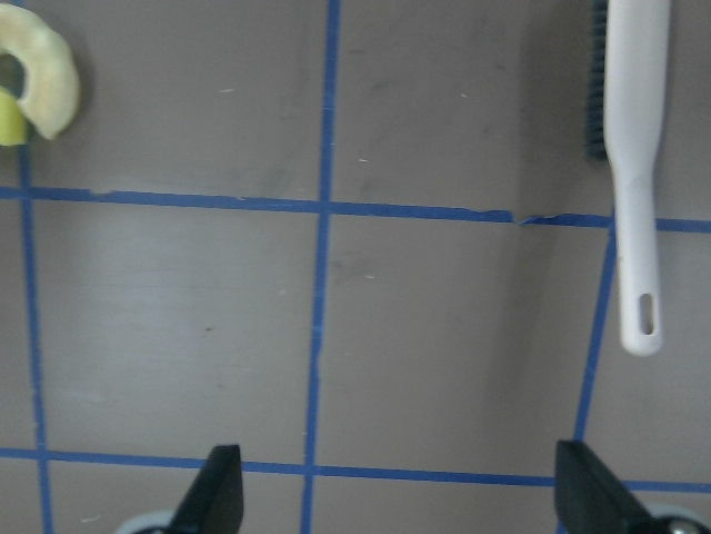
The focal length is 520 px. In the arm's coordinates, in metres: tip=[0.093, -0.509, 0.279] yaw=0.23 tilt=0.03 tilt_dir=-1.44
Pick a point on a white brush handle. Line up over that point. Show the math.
White brush handle: at (638, 22)
Where the gripper would land: (375, 293)
Error right in the image ≈ 0.173 m
Error up in the image ≈ 0.189 m
Image right, in the arm's axes = (cos(yaw), sin(yaw)) = (cos(0.23), sin(0.23)) = (0.974, 0.228)
Image up, in the arm's axes = (-sin(yaw), cos(yaw)) = (-0.228, 0.974)
Move = error right × image right + error up × image up = 0.173 × (0.974, 0.228) + 0.189 × (-0.228, 0.974) = (0.125, 0.224) m
Goal = tip + move = (0.093, -0.509) + (0.125, 0.224) = (0.218, -0.285) m
Distance to move = √(0.125² + 0.224²) = 0.257 m
Lined up before the move (within 0.02 m)? 0.257 ≥ 0.02, so no
